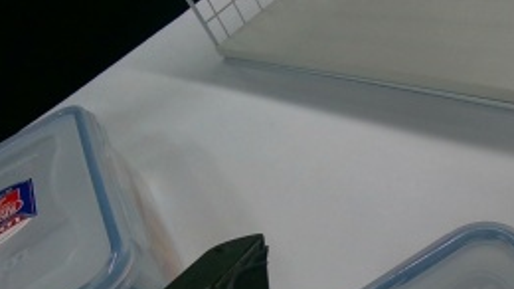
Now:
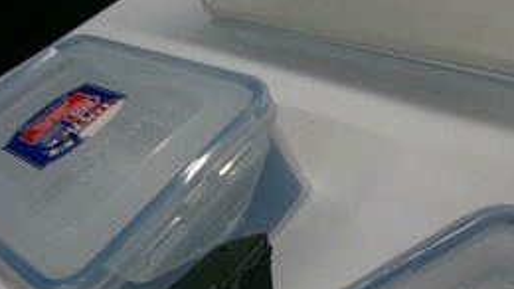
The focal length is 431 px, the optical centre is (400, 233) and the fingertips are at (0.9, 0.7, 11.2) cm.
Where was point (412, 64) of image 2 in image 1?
[407, 93]
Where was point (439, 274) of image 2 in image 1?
[425, 286]
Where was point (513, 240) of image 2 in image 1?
[491, 254]
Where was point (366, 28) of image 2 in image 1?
[364, 62]
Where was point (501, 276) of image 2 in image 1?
[479, 286]
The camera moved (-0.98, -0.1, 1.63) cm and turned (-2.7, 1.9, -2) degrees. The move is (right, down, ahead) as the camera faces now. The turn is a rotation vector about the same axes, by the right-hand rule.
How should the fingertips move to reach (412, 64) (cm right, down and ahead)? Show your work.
In image 1: (407, 93)
Lens distortion: small
With the camera's turn undone = (407, 93) rotated by (2.7, -1.9, 2) degrees = (398, 70)
Shift in x = 398 - 412 = -14 px
Pixels from centre = 398 - 400 = -2 px
Depth = (focal length × move right - pixels from centre × move ahead) / shift = (431 × (-0.98) - (-2) × 1.63) / (-14) = (-422.38 - (-3.26)) / (-14) = -419.12 / (-14) = 29.9 cm
Right of the camera = (x - centre x) × depth / focal length = (412 - 400) × 29.9 / 431 = 0.8 cm
Down from the camera = (y - centre y) × depth / focal length = (64 - 233) × 29.9 / 431 = -11.7 cm
From the fingertips = (right, down, depth) - fingertips = (0.8, -11.7, 29.9) - (0.9, 0.7, 11.2) = (-0.1, -12.4, 18.7) cm
Would the fingertips close on that exact spot? no
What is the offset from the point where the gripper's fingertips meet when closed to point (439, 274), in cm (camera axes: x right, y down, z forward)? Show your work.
In image 1: (425, 286)
Lens distortion: small
With the camera's turn undone = (425, 286) rotated by (2.7, -1.9, 2) degrees = (409, 266)
Shift in x = 409 - 439 = -30 px
Pixels from centre = 409 - 400 = 9 px
Depth = (focal length × move right - pixels from centre × move ahead) / shift = (431 × (-0.98) - 9 × 1.63) / (-30) = (-422.38 - 14.67) / (-30) = -437.05 / (-30) = 14.6 cm
Right of the camera = (x - centre x) × depth / focal length = (439 - 400) × 14.6 / 431 = 1.3 cm
Down from the camera = (y - centre y) × depth / focal length = (274 - 233) × 14.6 / 431 = 1.4 cm
From the fingertips = (right, down, depth) - fingertips = (1.3, 1.4, 14.6) - (0.9, 0.7, 11.2) = (0.4, 0.7, 3.4) cm
Would the fingertips close on that exact spot? no
